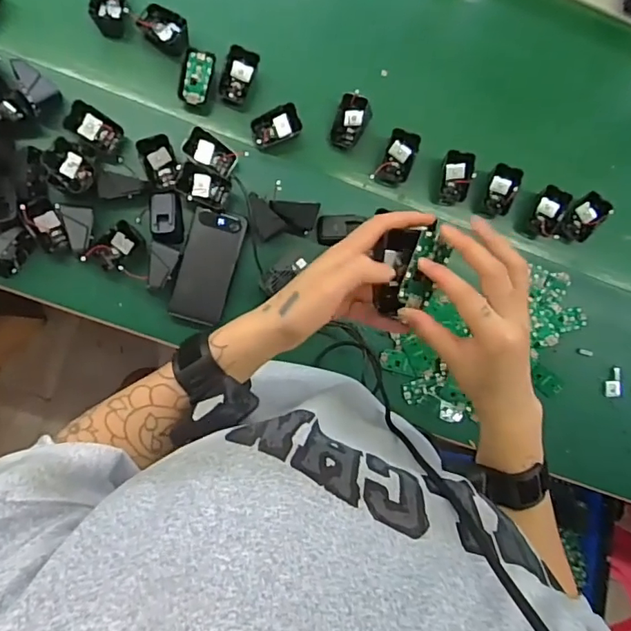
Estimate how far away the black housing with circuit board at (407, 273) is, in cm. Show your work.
Endpoints: (394, 229), (394, 317)
Actual size: about 7.1 cm
Apparent size = 317 - 229 = 88 px
Focal length: about 520 px
Distance from the camera = focal length * actual size / apparent size = 520 * 7.1 / 88 = 42.0 cm
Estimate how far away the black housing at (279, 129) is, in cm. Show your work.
Endpoints: (252, 137), (299, 117)
Actual size: about 7.0 cm
Apparent size = sqrt((299 - 252)^2 + (137 - 117)^2) = 51 px
Distance from the camera = focal length * actual size / apparent size = 520 * 7.0 / 51 = 71.4 cm
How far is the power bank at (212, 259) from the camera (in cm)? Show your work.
Endpoints: (223, 213), (192, 322)
Actual size: about 15.3 cm
Apparent size = sqrt((223 - 192)^2 + (322 - 213)^2) = 113 px
Distance from the camera = focal length * actual size / apparent size = 520 * 15.3 / 113 = 70.4 cm
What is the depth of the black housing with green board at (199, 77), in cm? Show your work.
Endpoints: (202, 51), (189, 105)
Actual size: about 7.7 cm
Apparent size = sqrt((202 - 189)^2 + (105 - 51)^2) = 56 px
Distance from the camera = focal length * actual size / apparent size = 520 * 7.7 / 56 = 71.5 cm
